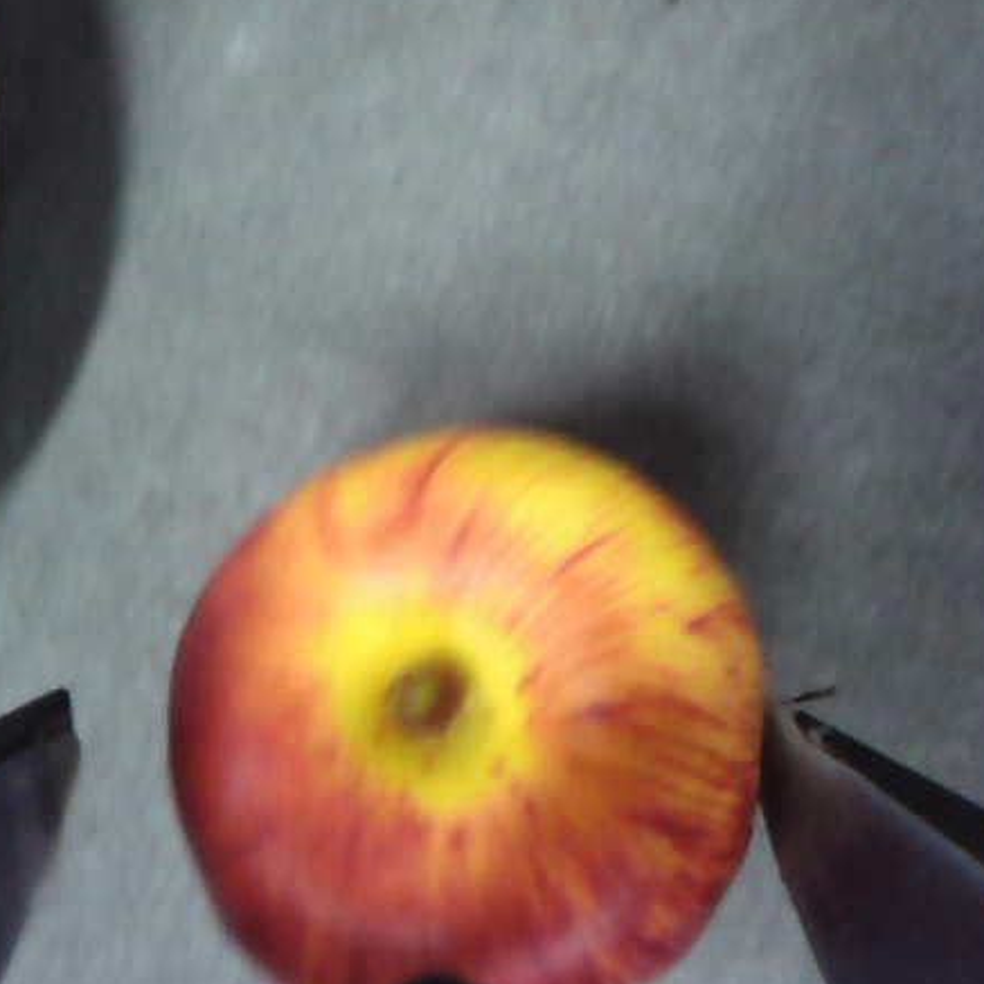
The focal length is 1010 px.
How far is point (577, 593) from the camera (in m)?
0.107
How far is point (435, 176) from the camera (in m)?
0.177
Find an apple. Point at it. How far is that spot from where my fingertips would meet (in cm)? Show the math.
Where the fingertips would meet: at (420, 719), depth ≈ 13.4 cm
Apple: at (464, 717), depth ≈ 10.8 cm
Ahead = object depth − fingertip depth = 10.8 − 13.4 = -2.6 cm
Right of the fingertips ≈ 0.5 cm
Down from the fingertips ≈ -0.5 cm
Straight-line distance = √(ahead² + right² + down²) = √((-2.6)² + 0.5² + (-0.5)²) = 2.7 cm
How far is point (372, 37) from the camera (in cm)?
18.1
